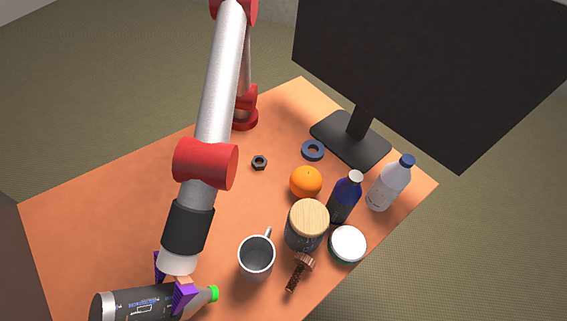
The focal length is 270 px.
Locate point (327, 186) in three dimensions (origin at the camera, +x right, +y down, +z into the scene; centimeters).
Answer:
(11.8, 7.1, 72.2)

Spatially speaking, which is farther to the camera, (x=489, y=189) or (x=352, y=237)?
(x=489, y=189)

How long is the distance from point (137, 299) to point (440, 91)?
661 mm

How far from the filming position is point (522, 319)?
133.6 cm

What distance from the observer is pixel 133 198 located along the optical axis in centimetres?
65.2

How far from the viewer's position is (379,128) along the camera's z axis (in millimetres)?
2063

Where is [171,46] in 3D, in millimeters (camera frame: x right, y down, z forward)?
(-1028, -1047, 2463)

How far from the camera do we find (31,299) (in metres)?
0.47

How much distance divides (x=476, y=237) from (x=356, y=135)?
1.31m

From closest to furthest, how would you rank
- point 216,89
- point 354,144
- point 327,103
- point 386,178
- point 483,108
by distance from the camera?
1. point 216,89
2. point 483,108
3. point 386,178
4. point 354,144
5. point 327,103

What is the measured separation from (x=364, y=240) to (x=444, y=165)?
0.26m

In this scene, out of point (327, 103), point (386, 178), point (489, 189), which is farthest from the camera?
point (489, 189)

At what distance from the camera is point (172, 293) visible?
0.44 meters

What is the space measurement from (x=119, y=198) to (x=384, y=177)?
628 millimetres

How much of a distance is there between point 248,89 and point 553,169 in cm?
242.7

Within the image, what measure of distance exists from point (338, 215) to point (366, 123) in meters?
0.29

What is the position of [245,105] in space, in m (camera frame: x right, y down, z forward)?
(-0.104, -0.152, 0.738)

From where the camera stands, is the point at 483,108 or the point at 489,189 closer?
the point at 483,108

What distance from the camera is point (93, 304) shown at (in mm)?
395

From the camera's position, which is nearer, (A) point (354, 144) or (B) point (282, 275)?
(B) point (282, 275)

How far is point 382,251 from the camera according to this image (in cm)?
148.2

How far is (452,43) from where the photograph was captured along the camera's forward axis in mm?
492

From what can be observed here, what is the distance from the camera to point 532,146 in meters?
2.09
